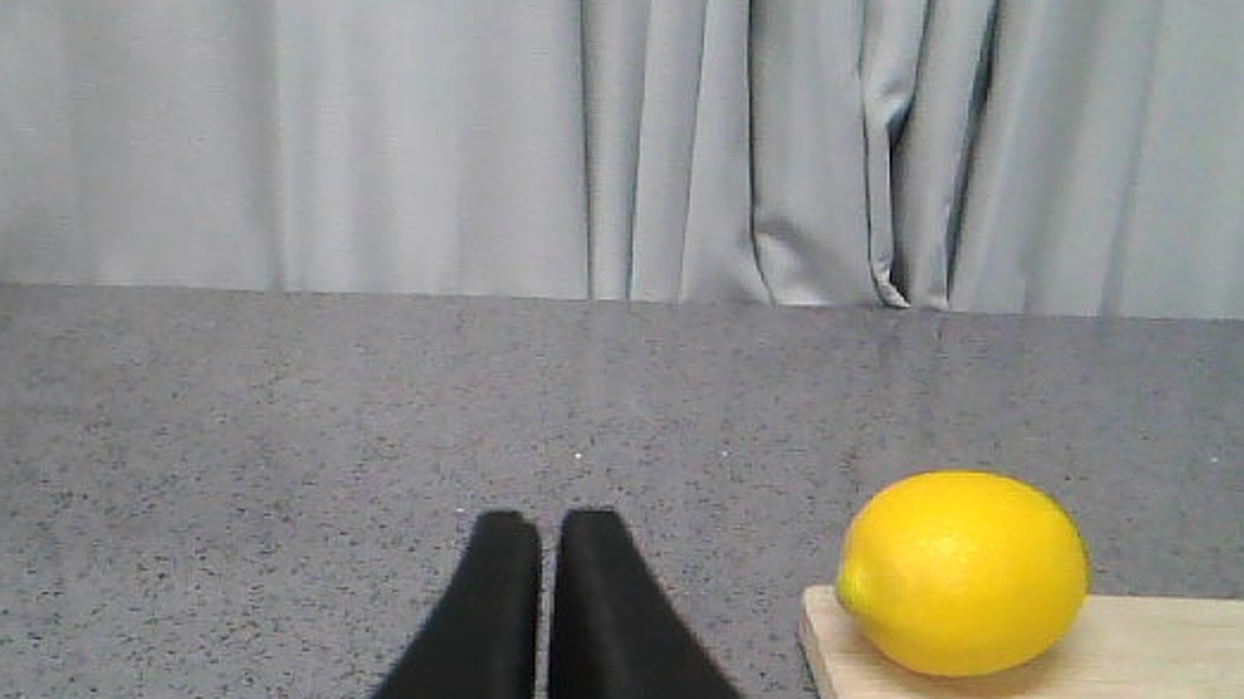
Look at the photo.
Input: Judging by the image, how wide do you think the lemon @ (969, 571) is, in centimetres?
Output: approx. 8.2 centimetres
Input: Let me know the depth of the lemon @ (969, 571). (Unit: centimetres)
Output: approx. 37.2 centimetres
